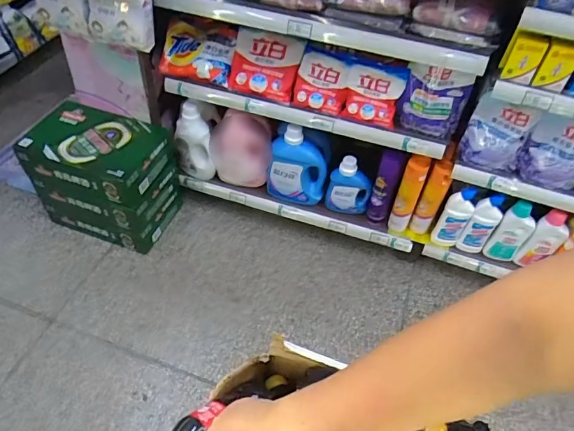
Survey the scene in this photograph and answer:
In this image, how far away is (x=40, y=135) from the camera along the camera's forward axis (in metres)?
1.416

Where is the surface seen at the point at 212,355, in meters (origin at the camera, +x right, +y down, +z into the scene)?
(-0.222, 0.419, 1.315)

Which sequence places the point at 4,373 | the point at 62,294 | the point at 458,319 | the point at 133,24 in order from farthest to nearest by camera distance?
the point at 62,294
the point at 4,373
the point at 133,24
the point at 458,319

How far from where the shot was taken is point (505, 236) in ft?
4.588

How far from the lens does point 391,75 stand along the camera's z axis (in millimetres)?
1210

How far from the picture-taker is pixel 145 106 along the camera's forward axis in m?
1.444

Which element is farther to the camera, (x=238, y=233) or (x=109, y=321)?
(x=238, y=233)

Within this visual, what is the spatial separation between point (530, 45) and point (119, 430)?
141.5 cm

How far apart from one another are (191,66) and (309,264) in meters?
0.778

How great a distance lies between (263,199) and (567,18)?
3.325 ft

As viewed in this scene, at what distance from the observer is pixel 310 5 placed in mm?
1119

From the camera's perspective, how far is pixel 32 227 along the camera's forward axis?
1638mm

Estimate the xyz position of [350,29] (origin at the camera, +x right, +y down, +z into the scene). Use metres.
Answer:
(0.158, -0.462, 1.090)

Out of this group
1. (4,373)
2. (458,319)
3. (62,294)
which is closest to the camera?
(458,319)

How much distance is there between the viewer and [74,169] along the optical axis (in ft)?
4.446

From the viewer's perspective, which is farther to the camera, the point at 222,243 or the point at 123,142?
the point at 222,243

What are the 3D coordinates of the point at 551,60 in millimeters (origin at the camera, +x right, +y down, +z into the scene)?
(617, -362, 1025)

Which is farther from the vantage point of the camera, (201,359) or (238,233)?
(238,233)

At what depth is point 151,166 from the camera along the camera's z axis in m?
1.444

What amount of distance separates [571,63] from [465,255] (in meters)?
0.681

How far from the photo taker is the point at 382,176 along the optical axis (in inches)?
54.58

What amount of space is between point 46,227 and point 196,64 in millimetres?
841

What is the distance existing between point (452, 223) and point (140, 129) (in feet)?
3.538
